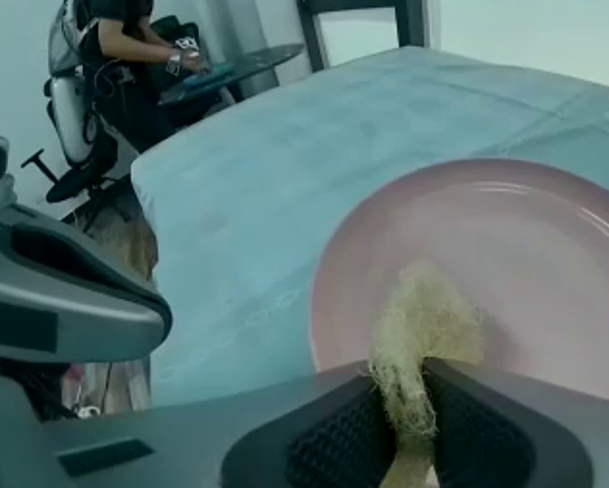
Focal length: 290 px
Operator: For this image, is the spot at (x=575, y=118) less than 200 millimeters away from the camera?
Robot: Nope
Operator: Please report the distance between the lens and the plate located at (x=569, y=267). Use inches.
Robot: Roughly 6.1 inches from the viewpoint.
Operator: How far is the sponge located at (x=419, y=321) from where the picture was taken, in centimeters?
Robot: 11.3 centimeters or so.
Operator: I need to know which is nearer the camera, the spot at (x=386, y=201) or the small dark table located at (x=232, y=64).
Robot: Going with the spot at (x=386, y=201).
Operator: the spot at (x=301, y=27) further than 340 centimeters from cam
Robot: Nope
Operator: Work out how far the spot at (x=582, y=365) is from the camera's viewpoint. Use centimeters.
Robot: Its depth is about 11.9 centimeters.
